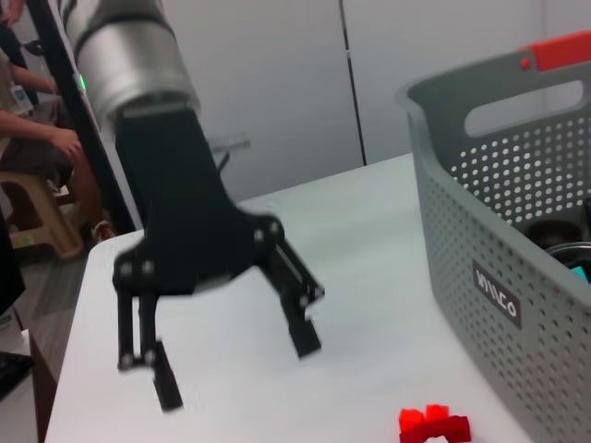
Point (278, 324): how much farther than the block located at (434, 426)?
15.5 cm

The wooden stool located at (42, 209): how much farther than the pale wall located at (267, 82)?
145.1 cm

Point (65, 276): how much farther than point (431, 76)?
184.0 cm

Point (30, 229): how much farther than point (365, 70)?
155.3 cm

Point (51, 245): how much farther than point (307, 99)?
157.1 cm

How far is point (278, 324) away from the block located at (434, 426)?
19.5 cm

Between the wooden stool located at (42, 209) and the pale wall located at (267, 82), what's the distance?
177.3 cm

